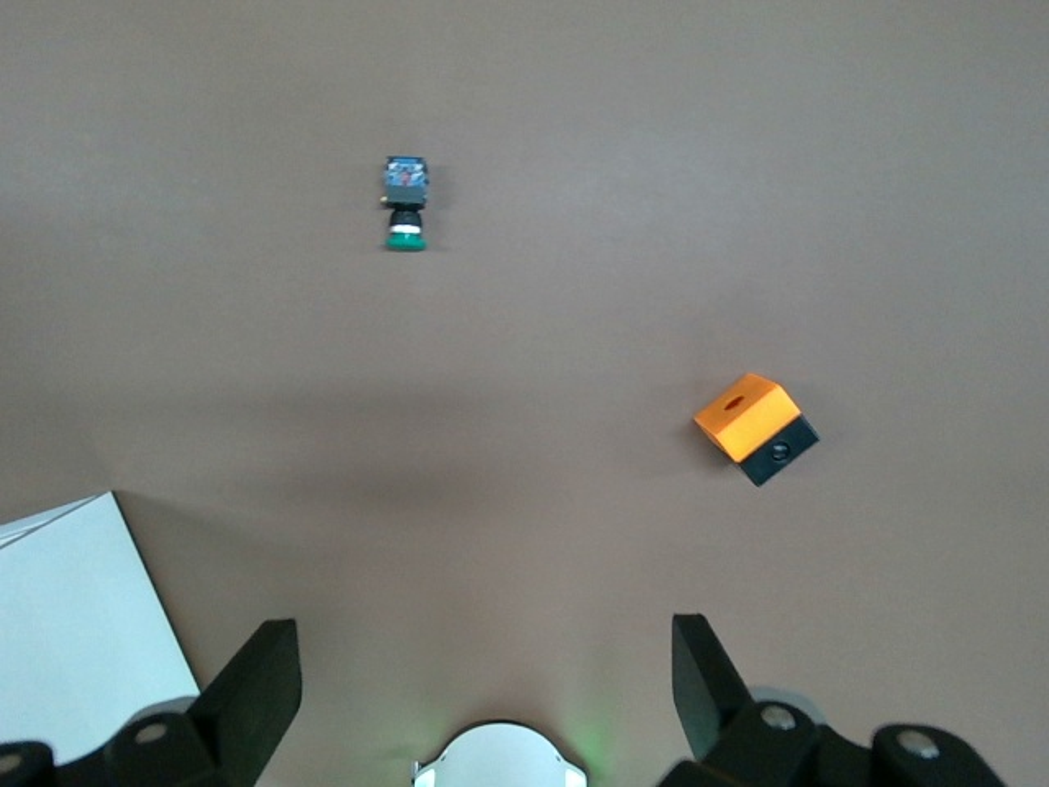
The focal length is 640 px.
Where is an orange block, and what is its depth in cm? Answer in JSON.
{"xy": [756, 409], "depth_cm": 55.2}
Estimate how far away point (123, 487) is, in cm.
63.0
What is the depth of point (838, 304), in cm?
60.8
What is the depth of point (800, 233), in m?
0.595
